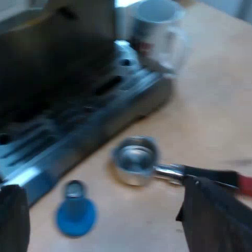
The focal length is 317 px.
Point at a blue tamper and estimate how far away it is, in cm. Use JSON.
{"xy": [75, 210], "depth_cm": 35.1}
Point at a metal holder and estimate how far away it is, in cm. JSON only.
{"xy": [136, 160], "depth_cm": 42.5}
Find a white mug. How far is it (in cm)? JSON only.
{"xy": [157, 31], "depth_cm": 51.2}
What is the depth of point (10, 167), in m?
0.375
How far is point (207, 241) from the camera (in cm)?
9.7
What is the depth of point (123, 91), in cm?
45.9
